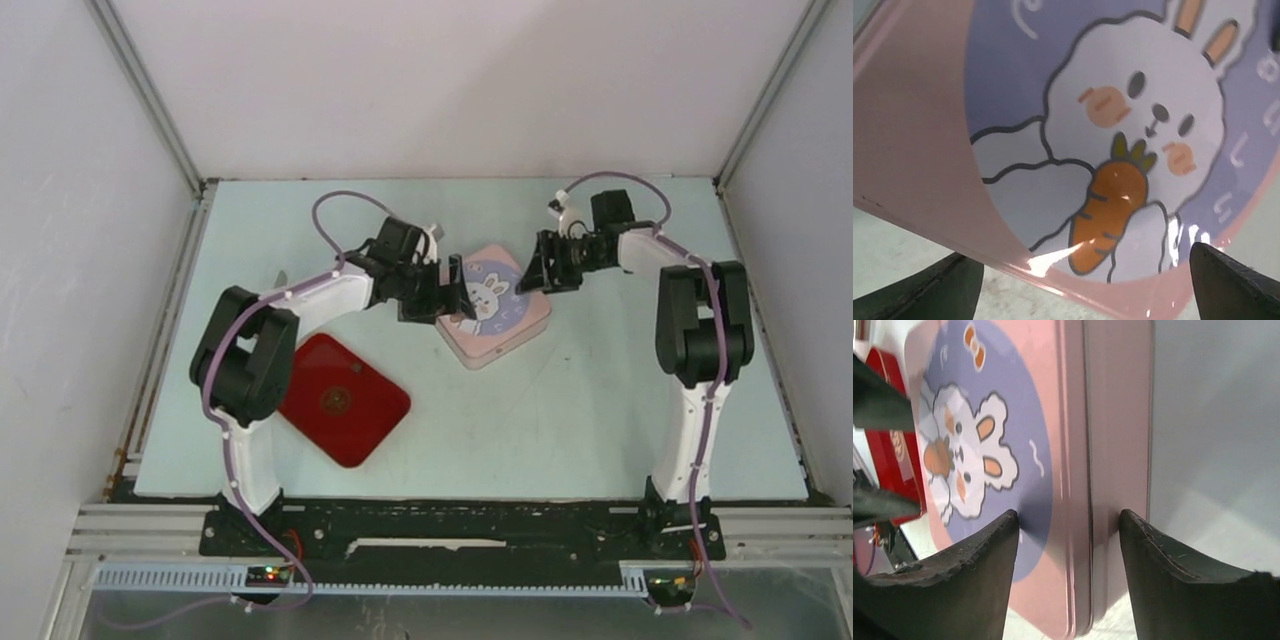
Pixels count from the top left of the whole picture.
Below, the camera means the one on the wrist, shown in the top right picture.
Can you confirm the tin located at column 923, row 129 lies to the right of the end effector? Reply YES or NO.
NO.
